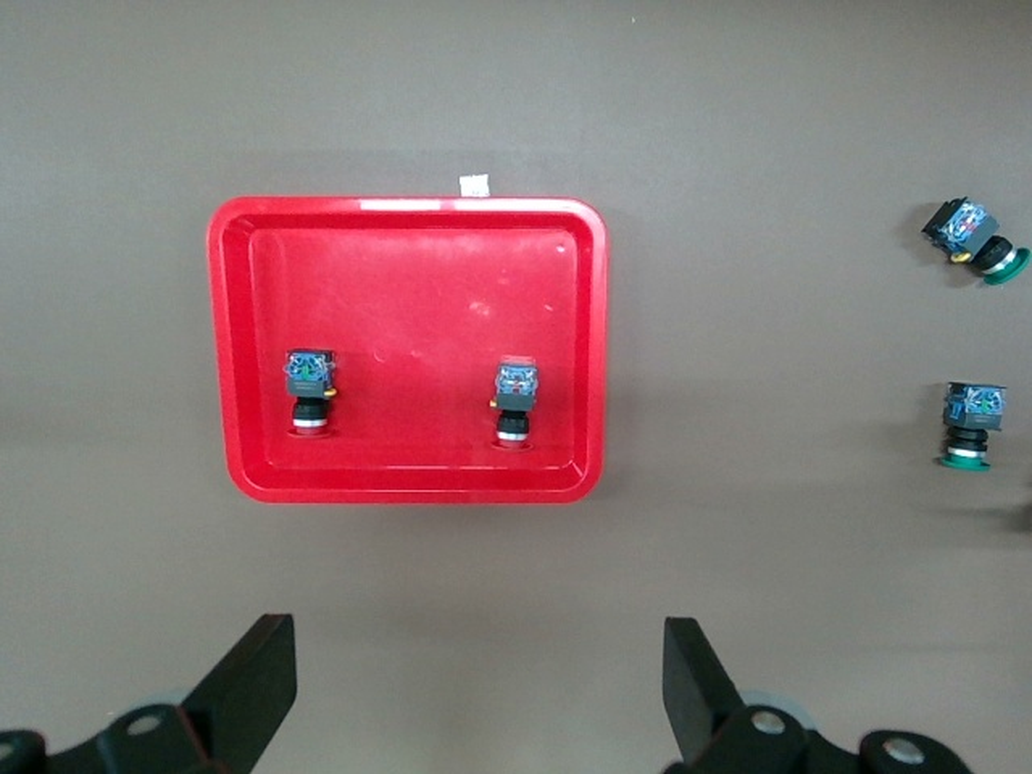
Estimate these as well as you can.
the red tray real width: 33 centimeters.
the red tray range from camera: 55 centimeters.
